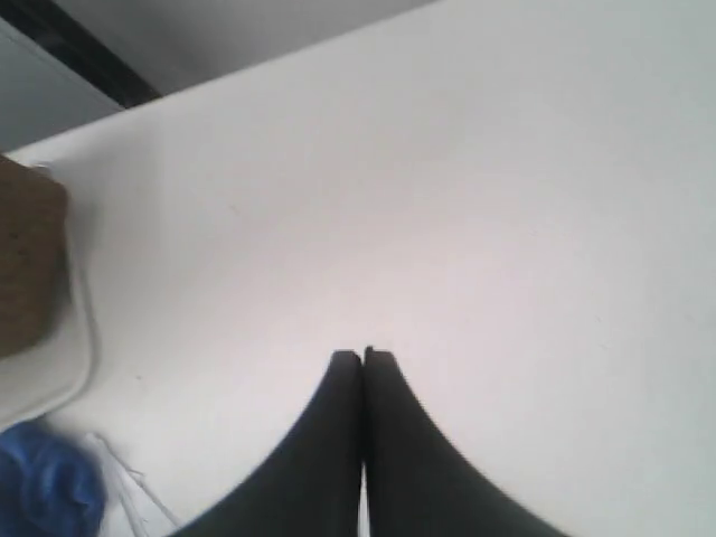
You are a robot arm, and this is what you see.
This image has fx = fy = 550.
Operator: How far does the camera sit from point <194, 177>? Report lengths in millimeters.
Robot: I'd say 547 mm.
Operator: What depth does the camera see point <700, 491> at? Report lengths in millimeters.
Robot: About 344 mm.
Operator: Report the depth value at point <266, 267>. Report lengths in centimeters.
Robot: Roughly 49 cm.
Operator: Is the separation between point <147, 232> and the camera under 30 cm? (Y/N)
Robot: N.
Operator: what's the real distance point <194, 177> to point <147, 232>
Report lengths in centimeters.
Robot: Close to 7 cm.
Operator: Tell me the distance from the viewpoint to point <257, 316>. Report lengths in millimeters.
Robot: Close to 474 mm.
